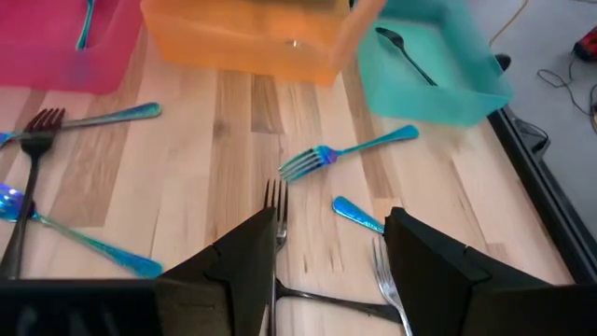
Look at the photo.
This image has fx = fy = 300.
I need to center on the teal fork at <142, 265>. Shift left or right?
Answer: left
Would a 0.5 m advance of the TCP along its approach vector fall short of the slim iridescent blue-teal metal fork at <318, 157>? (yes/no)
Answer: no
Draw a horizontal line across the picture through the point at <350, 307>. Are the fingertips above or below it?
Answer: above
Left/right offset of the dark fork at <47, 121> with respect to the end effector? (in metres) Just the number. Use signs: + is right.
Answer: -0.268
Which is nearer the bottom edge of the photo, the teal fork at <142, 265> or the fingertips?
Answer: the teal fork at <142, 265>
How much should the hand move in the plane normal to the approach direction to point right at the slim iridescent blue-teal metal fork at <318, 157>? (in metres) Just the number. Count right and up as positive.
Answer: [0.007, -0.049]
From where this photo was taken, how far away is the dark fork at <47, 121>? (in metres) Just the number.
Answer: 0.301
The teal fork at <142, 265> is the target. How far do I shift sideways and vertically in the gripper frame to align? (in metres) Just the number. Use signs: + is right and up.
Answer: [-0.146, -0.110]
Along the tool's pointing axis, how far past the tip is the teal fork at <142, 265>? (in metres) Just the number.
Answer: 0.113
